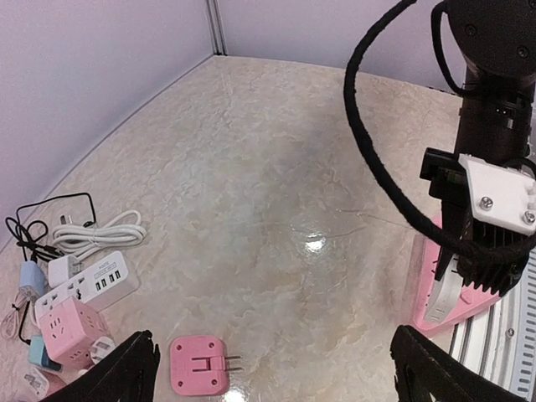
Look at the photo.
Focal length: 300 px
**To get the white plug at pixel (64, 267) closer to the gripper, should someone slide it left or right in the camera image?**
Right

**The white plug should sit in the middle of the final image. Trimming is not allowed, only adding canvas: which side, right or left?**
Left

